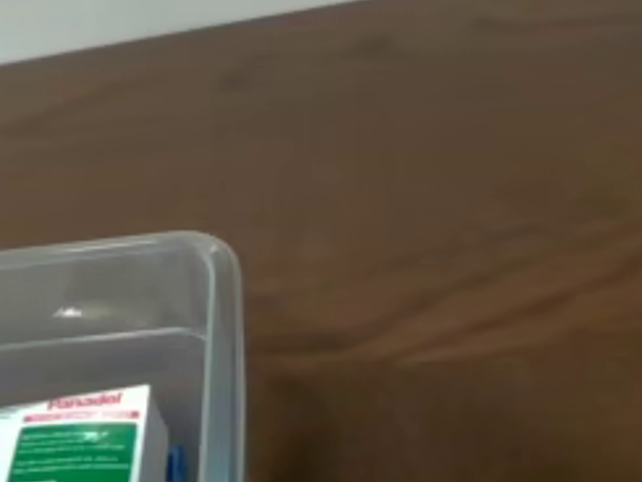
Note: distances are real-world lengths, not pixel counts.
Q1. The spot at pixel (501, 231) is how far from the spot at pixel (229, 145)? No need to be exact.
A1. 164 mm

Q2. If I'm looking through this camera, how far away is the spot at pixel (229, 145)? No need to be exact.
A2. 469 mm

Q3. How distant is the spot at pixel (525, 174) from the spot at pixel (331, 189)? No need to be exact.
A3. 92 mm

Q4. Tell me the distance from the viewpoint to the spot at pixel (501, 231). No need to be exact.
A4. 381 mm

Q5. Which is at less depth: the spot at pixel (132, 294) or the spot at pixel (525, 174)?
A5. The spot at pixel (132, 294)

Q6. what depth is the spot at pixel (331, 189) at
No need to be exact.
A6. 422 mm

